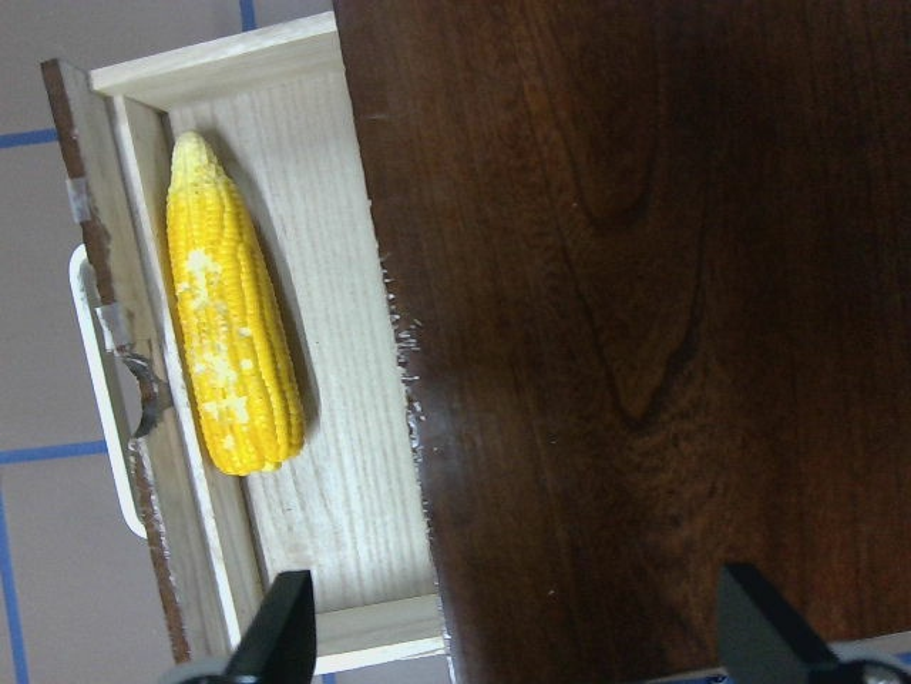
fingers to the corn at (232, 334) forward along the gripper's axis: 6.9 in
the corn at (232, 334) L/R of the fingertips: left
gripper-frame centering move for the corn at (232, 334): left by 5.0 in; up by 1.7 in
